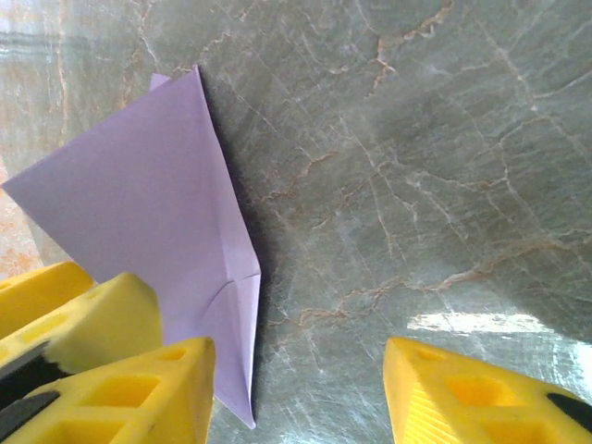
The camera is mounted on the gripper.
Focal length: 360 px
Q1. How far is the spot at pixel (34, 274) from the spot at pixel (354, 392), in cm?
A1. 14.3 cm

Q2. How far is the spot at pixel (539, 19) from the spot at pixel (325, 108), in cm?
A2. 6.3 cm

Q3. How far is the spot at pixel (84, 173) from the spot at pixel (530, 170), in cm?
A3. 15.6 cm

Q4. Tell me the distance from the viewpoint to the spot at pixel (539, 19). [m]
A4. Depth: 0.078 m.

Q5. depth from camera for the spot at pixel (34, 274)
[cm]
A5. Looks like 14.8 cm.

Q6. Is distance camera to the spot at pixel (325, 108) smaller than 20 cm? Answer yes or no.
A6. yes

